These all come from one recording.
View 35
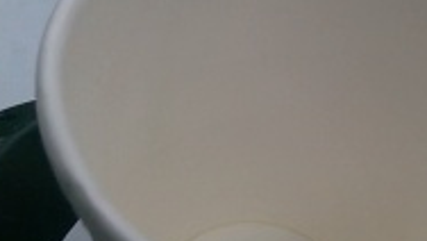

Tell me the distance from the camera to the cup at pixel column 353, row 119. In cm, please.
9.8 centimeters.

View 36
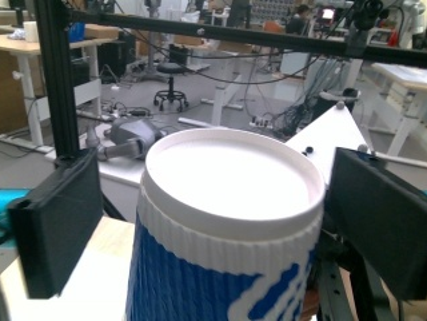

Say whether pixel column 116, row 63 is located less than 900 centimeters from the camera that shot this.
Yes.

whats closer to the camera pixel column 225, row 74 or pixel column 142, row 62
Pixel column 225, row 74.

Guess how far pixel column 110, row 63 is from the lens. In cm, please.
380.7 centimeters.

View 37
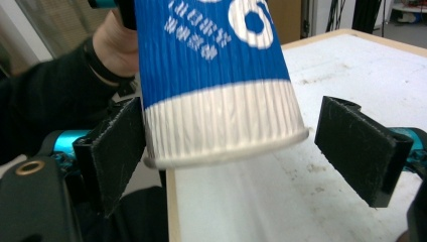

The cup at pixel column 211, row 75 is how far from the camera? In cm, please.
8.5 centimeters.

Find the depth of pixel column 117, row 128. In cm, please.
7.8 centimeters.

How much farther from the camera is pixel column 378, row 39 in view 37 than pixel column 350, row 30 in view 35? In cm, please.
45.2 centimeters.

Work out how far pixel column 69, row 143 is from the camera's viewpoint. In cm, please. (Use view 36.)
125.6 centimeters.

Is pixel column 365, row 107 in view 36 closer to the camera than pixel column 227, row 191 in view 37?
No.

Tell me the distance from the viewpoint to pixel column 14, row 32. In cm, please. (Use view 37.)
186.9 centimeters.

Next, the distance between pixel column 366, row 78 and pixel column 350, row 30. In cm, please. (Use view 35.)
1.0 centimeters.

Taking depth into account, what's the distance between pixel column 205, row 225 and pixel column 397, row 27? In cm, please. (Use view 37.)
304.9 centimeters.

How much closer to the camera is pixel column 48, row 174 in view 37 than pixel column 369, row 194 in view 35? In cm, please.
4.2 centimeters.

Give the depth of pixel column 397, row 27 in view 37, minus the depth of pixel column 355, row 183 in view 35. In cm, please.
220.0 centimeters.

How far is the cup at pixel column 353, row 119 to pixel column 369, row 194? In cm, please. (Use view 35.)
1.7 centimeters.

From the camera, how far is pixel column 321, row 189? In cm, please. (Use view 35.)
11.0 centimeters.

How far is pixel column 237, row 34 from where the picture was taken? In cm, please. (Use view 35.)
9.2 centimeters.

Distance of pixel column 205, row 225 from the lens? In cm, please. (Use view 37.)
24.1 centimeters.

